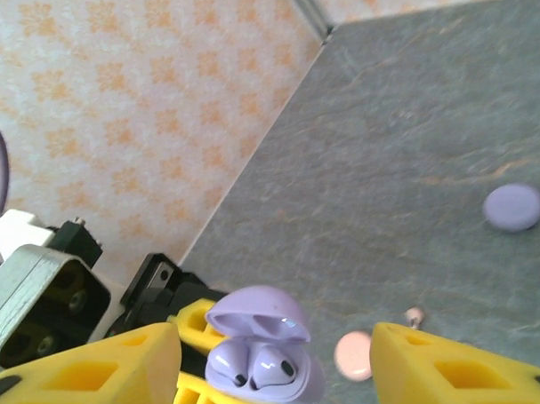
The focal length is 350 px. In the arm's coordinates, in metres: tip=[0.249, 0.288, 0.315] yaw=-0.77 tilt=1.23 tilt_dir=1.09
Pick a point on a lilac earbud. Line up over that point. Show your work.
Lilac earbud: pixel (273, 368)
Where the gripper would land: below the picture
Error right in the picture ≈ -0.024 m
Error up in the picture ≈ 0.002 m
Picture right, in the arm's axes = (cos(yaw), sin(yaw)) = (cos(-0.77), sin(-0.77)) = (0.718, -0.696)
Picture up, in the arm's axes = (-sin(yaw), cos(yaw)) = (0.696, 0.718)
Move = error right * picture right + error up * picture up = -0.024 * (0.718, -0.696) + 0.002 * (0.696, 0.718) = (-0.016, 0.018) m
Target = tip + move = (0.249, 0.288) + (-0.016, 0.018) = (0.233, 0.306) m
Distance to move = sqrt((-0.016)^2 + 0.018^2) = 0.024 m
Lined up already (within 0.02 m)? 0.024 >= 0.02, so no
